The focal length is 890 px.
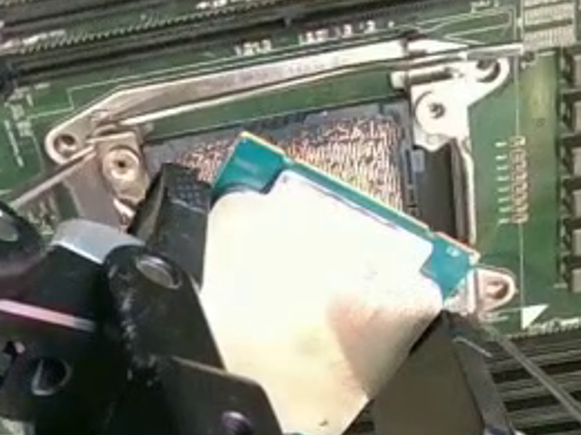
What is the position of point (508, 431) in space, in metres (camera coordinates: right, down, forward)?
(0.031, 0.031, 0.125)

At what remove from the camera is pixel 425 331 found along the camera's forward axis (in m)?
0.150

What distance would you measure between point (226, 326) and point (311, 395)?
21mm

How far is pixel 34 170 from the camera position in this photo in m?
0.205

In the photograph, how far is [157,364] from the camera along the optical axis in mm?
90

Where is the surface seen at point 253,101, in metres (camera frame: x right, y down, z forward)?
(-0.008, -0.025, 0.198)

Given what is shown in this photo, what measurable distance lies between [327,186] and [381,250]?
0.014 m

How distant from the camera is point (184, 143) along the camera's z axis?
0.655ft

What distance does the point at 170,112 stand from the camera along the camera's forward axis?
0.649ft

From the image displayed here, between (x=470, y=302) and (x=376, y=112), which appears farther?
(x=470, y=302)

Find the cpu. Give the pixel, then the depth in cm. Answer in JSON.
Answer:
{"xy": [318, 311], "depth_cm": 14.5}

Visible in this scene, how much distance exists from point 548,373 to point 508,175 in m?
0.058

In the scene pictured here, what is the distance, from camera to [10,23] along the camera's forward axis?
0.612 ft

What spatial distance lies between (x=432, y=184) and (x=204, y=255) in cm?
9.4

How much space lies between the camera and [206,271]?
14.0cm

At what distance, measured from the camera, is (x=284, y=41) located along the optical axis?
0.194 metres
